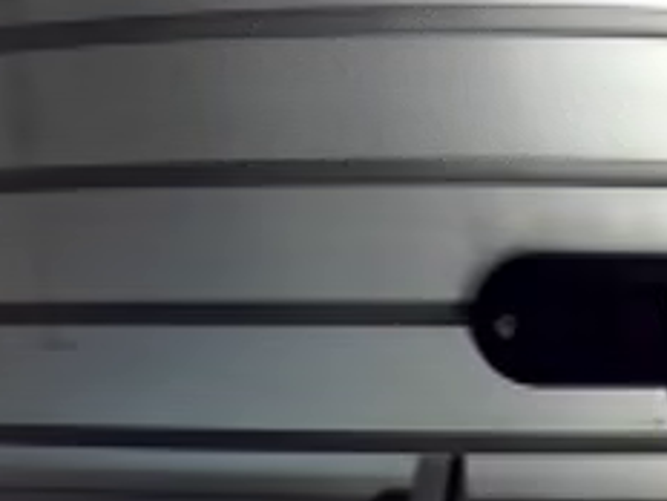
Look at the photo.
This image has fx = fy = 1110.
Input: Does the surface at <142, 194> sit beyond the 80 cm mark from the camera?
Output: No.
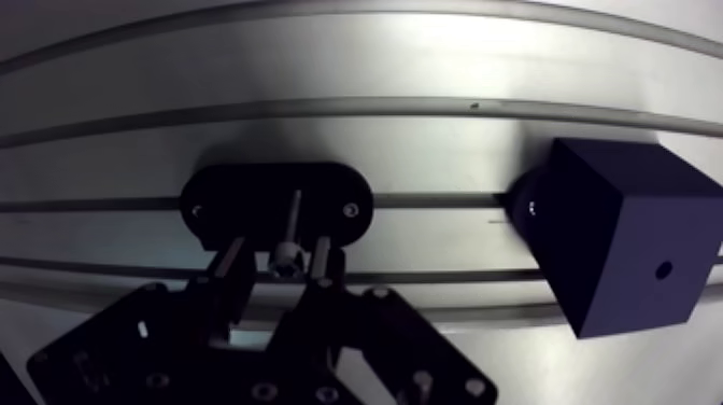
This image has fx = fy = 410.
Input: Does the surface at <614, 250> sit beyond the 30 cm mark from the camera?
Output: No.
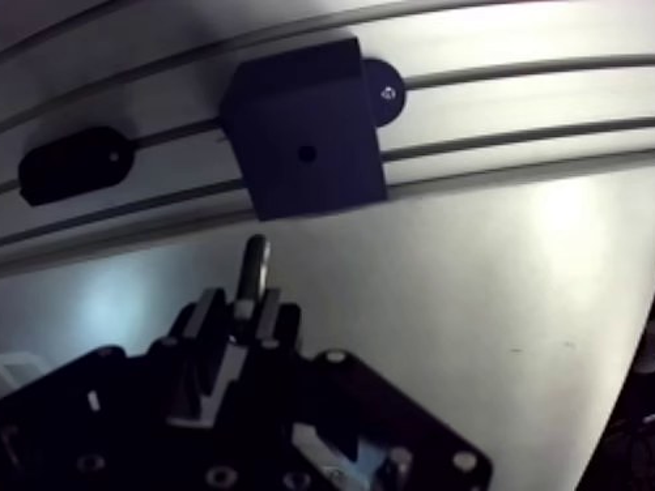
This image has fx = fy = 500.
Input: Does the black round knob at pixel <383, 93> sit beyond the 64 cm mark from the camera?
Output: No.
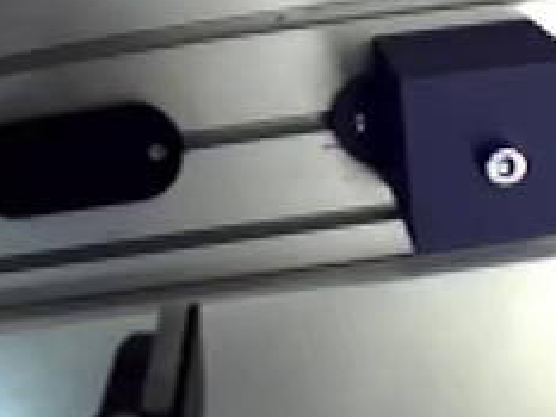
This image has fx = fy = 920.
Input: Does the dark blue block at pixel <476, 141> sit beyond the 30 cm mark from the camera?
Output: Yes.
